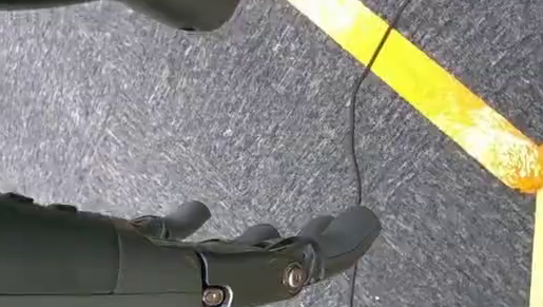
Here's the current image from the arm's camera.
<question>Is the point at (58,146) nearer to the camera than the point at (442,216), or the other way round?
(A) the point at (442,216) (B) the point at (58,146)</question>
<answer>A</answer>
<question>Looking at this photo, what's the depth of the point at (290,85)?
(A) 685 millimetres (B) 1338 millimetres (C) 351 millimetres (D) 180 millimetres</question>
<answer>A</answer>
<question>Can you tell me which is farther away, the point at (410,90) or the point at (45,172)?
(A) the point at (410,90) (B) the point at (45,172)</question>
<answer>B</answer>
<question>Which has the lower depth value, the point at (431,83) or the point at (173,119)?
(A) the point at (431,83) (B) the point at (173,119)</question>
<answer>A</answer>
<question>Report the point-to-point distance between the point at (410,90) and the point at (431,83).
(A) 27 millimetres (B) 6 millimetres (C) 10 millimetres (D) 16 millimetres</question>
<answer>A</answer>
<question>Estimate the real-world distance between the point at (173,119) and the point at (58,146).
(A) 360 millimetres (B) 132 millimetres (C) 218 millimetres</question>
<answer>A</answer>
